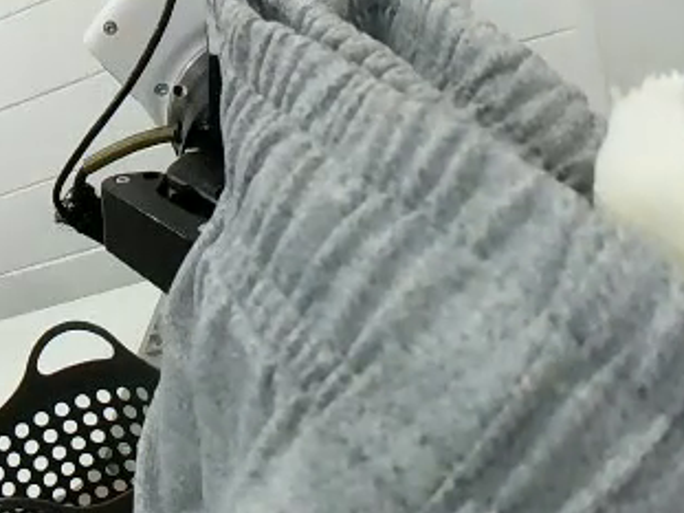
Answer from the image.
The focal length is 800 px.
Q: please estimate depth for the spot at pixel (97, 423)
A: Maybe 742mm.
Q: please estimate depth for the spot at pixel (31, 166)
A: Maybe 1694mm.
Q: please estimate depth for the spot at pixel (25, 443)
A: Maybe 722mm.
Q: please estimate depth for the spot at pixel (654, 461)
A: Maybe 72mm.
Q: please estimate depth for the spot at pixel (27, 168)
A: Maybe 1692mm.
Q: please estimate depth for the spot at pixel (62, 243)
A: Maybe 1758mm.
